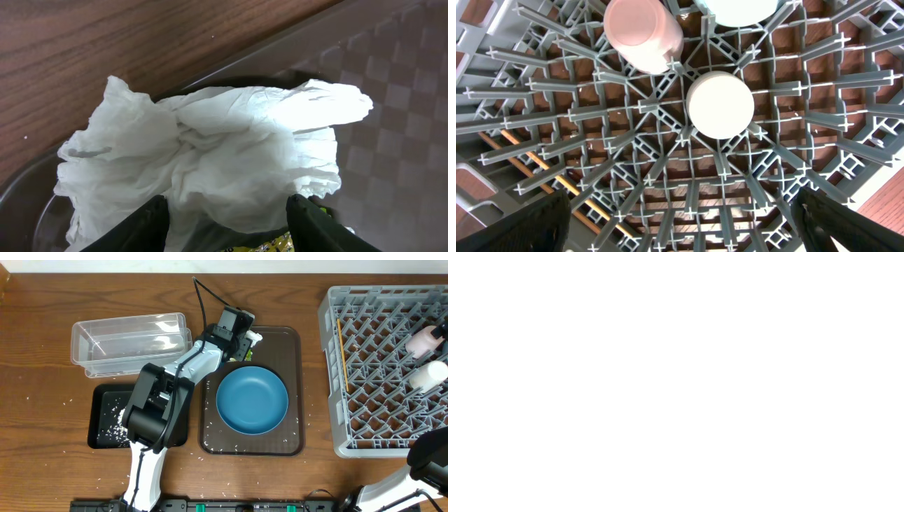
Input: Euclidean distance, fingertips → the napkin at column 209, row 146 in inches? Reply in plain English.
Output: Looks like 1.0 in.
